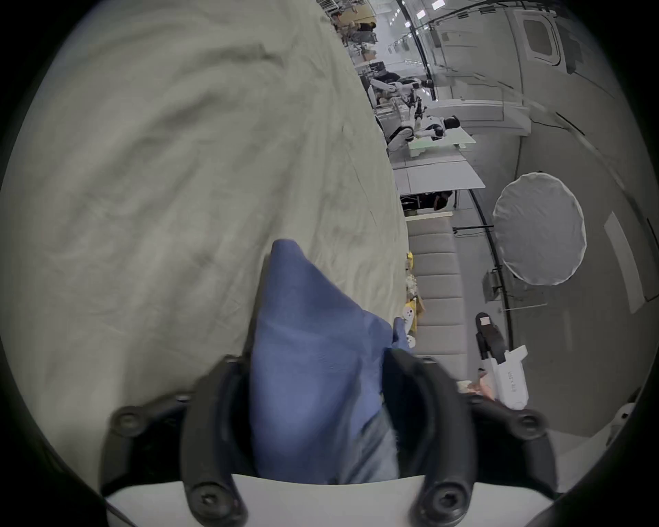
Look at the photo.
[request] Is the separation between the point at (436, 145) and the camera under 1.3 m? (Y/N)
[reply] N
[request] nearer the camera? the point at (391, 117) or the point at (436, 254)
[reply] point at (436, 254)
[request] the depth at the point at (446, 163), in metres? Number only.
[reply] 2.86
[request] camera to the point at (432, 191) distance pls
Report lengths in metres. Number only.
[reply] 2.55
